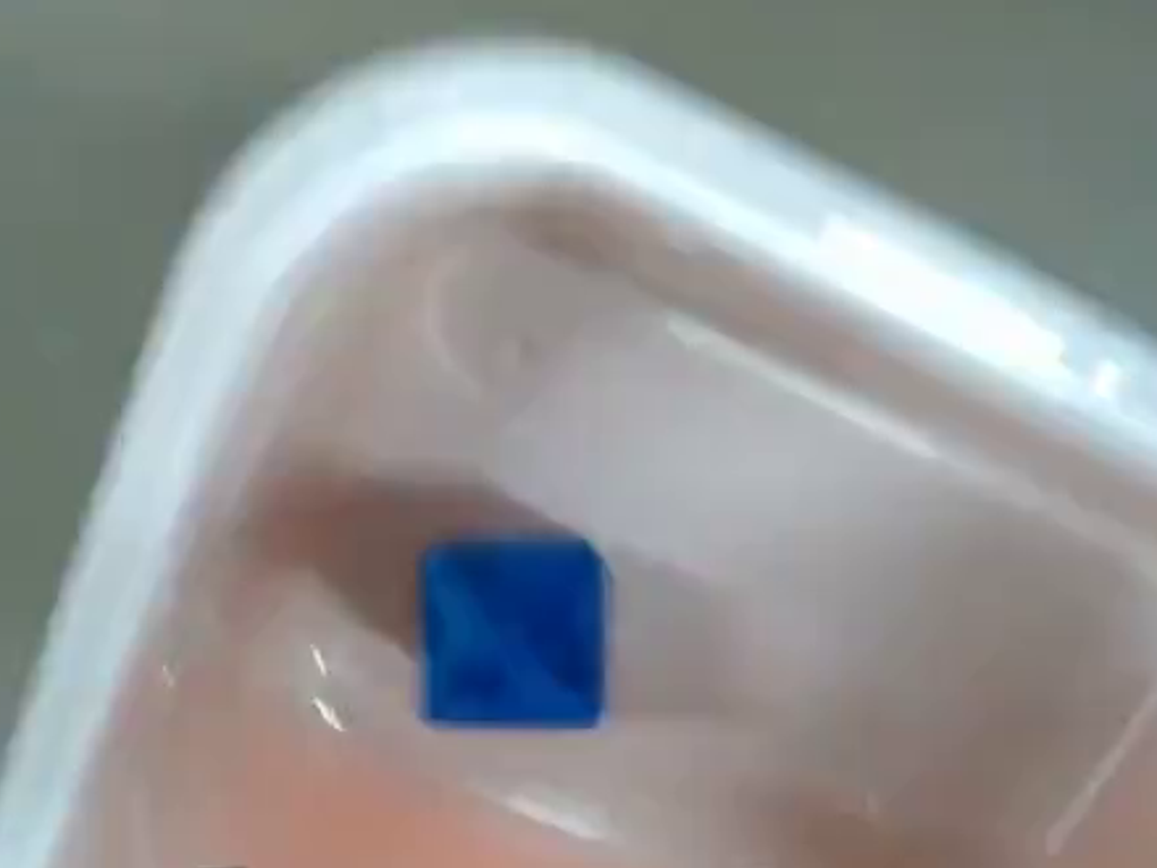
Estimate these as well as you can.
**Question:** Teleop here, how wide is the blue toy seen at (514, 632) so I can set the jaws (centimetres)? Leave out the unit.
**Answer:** 5.7

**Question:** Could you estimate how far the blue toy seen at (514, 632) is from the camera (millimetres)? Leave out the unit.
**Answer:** 308

